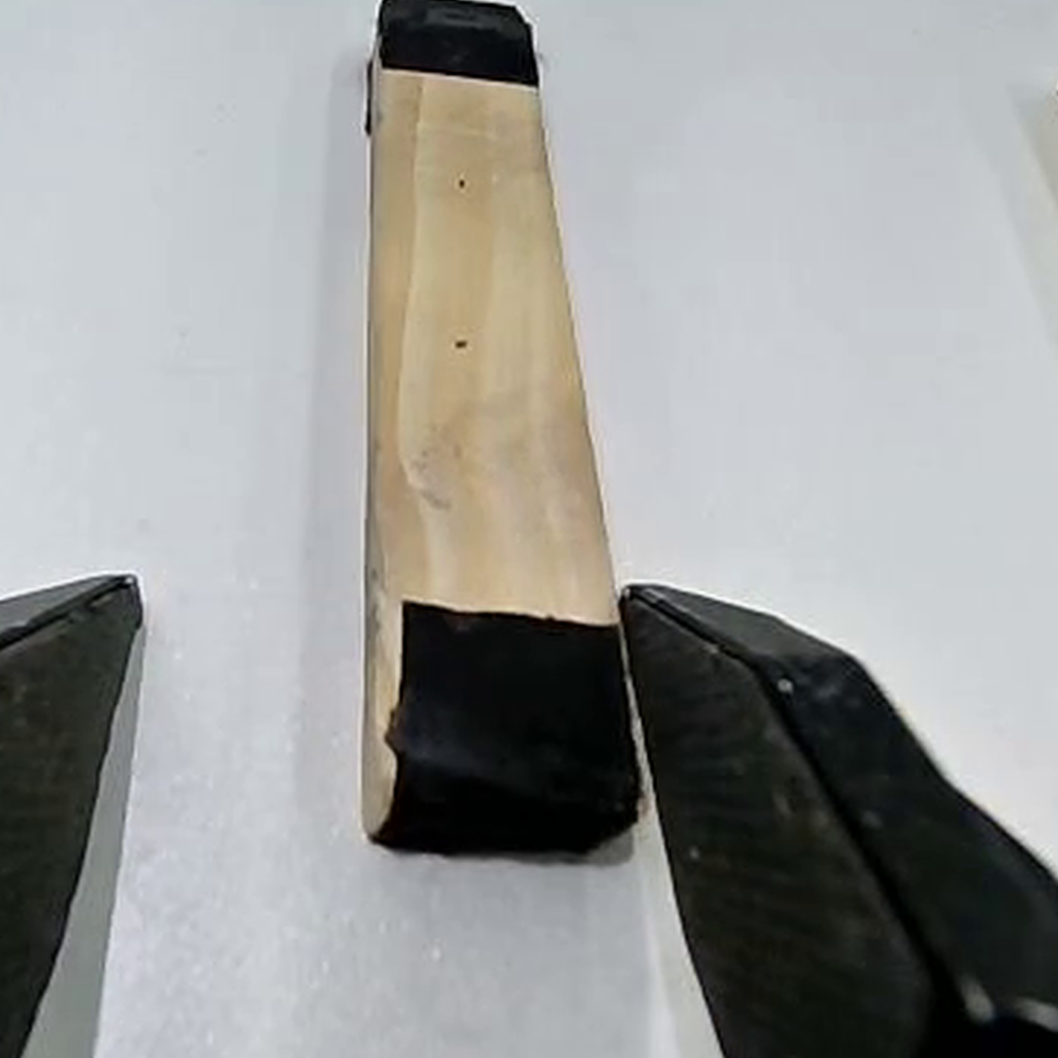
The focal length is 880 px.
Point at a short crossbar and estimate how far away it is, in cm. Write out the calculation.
Position in the image: (473, 406)
Endpoints: (368, 424), (587, 424)
Size in the image = 587 - 368 = 219 px
True size ~ 2.7 cm
Depth = focal length * true size / size in the image = 880 * 2.7 / 219 = 10.8 cm
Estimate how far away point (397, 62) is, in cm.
13.7
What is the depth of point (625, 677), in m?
0.095
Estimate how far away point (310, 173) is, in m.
0.139
